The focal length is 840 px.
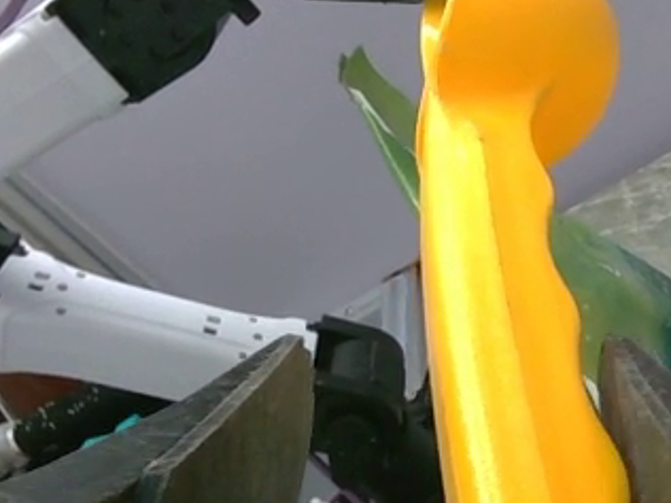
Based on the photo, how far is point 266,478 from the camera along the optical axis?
0.123 metres

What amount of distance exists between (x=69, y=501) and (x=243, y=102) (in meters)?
0.715

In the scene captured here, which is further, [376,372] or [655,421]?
[376,372]

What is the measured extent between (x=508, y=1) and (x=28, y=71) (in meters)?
0.315

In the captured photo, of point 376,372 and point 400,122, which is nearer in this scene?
point 400,122

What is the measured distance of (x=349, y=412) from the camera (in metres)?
0.533

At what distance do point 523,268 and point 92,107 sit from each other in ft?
1.116

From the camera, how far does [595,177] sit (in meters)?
0.786

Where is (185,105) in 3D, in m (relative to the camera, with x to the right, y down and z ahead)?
(-0.131, -0.131, 0.783)

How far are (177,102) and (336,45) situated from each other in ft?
0.505

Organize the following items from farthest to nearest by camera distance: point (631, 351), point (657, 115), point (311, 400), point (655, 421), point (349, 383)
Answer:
point (657, 115)
point (349, 383)
point (311, 400)
point (631, 351)
point (655, 421)

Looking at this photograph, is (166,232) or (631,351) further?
(166,232)

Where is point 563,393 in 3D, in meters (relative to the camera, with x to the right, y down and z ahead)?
(0.032, 0.020, 0.114)

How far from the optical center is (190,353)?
538mm

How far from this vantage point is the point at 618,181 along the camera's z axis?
2.593ft

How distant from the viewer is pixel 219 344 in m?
0.544

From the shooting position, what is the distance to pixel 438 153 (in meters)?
0.154

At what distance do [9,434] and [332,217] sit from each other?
40.9 cm

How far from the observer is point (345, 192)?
819 mm

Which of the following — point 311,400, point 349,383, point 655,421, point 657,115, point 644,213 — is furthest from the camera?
point 657,115

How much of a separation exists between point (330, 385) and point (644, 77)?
0.427 m

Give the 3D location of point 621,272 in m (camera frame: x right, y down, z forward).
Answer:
(0.139, 0.010, 0.391)

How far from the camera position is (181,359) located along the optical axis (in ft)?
1.763
